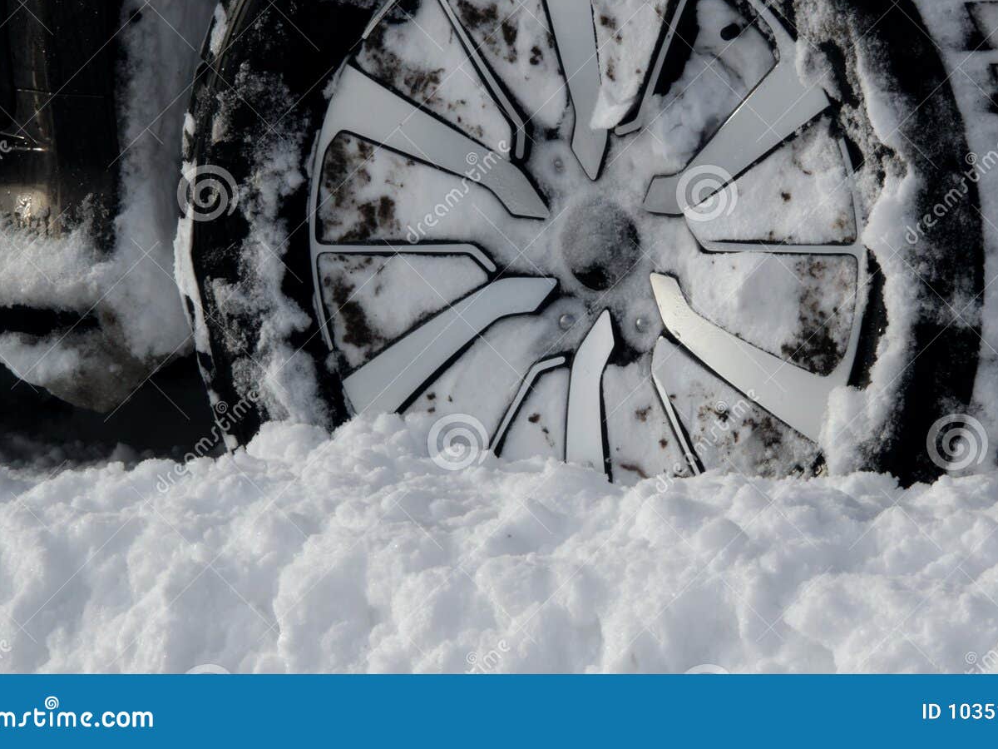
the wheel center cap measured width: 0.2 ft.
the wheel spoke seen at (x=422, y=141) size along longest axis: 0.7 ft.
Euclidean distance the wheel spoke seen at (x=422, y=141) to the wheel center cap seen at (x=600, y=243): 0.6 ft.
